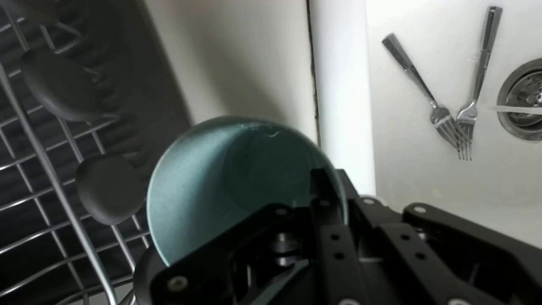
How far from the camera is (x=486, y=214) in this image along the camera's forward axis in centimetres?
45.9

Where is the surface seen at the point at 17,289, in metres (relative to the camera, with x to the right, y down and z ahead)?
(-0.234, 0.123, 0.284)

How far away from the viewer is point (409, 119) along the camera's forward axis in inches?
17.38

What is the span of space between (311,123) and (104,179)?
6.67 inches

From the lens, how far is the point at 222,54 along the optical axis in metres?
0.273

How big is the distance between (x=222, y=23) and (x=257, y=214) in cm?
20.7

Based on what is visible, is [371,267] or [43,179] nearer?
[371,267]

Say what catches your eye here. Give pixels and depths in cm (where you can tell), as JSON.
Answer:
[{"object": "cup", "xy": [271, 165]}, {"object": "drain", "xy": [525, 80], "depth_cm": 43.4}]

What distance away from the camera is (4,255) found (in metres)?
0.277

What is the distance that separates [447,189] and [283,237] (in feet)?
1.389

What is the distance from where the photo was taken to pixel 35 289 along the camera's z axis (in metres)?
0.286

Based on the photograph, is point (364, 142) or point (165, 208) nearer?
point (165, 208)

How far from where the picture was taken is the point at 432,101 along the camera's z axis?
43.4cm

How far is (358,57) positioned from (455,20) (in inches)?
10.20

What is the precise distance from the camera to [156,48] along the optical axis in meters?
0.264

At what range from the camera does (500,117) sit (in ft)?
1.450

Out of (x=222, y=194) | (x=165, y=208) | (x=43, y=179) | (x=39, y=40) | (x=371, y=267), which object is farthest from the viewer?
(x=43, y=179)

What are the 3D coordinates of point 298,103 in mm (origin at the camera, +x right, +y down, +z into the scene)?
(22, -45, 274)
